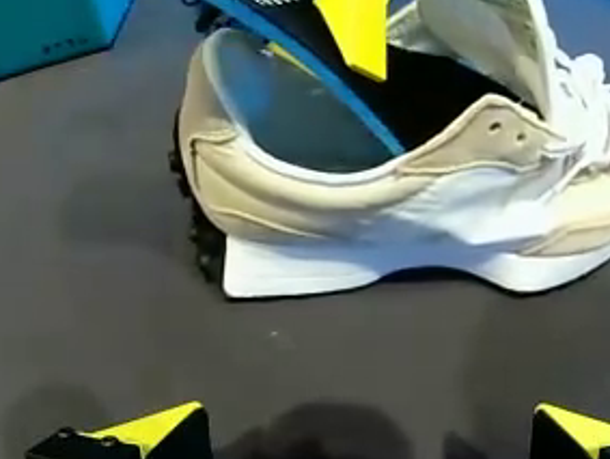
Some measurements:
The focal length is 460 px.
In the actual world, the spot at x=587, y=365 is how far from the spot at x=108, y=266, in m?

~0.272 meters

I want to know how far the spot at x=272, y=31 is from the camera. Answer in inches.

~5.1 inches

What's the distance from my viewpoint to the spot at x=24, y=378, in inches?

~8.4 inches

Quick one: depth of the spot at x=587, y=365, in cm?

~19.8 centimeters

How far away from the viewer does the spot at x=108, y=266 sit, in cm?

~25.1 centimeters

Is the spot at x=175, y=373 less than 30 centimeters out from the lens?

yes

